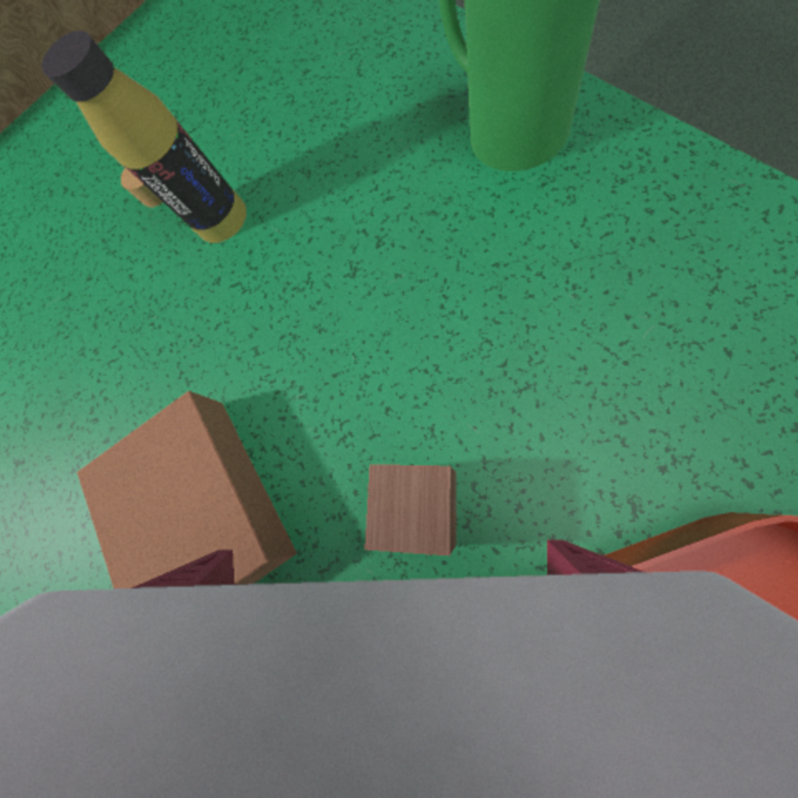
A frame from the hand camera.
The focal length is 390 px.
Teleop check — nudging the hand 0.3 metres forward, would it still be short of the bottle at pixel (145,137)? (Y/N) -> N
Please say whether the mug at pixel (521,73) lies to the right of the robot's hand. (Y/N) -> Y
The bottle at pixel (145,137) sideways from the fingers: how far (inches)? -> It comes to 5.6 inches left.
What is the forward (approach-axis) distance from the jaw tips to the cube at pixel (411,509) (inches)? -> 2.3 inches in the pointing direction.
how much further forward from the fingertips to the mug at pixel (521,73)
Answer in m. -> Roughly 0.091 metres ahead of the tips.
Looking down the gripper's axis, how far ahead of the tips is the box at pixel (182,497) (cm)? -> Around 9.5 centimetres forward.
